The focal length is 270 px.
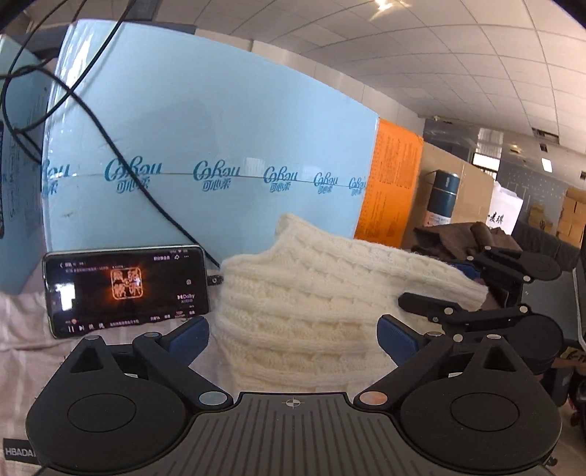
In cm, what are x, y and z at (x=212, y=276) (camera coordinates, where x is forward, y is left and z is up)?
(27.0, 8.4, -2.5)

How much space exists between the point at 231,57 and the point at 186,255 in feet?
0.67

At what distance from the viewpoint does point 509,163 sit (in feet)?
14.54

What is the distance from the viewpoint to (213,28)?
272.2cm

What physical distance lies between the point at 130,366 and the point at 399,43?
146.91 inches

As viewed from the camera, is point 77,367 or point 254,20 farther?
point 254,20

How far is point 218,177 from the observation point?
0.27m

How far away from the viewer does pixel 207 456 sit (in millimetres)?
38

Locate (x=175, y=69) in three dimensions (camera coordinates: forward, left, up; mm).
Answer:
(187, 107, 164)

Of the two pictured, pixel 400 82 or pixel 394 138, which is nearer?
pixel 394 138

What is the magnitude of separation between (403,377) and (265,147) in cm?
27.9

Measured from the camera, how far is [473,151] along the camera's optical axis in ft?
15.70

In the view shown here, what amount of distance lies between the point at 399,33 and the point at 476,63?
997 millimetres

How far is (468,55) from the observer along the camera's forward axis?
79.86 inches

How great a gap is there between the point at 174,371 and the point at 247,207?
25.2 cm

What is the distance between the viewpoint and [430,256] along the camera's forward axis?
408 mm

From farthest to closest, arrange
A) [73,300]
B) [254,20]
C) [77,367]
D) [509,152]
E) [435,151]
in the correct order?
[509,152] → [254,20] → [435,151] → [73,300] → [77,367]

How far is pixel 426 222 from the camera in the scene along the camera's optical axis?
1.970ft

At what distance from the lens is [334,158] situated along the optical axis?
38.1cm

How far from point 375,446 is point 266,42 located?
4.51 meters

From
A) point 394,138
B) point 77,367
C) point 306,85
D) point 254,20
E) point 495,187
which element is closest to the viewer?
point 77,367

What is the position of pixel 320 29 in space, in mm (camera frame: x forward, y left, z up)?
(2549, -307, 2773)
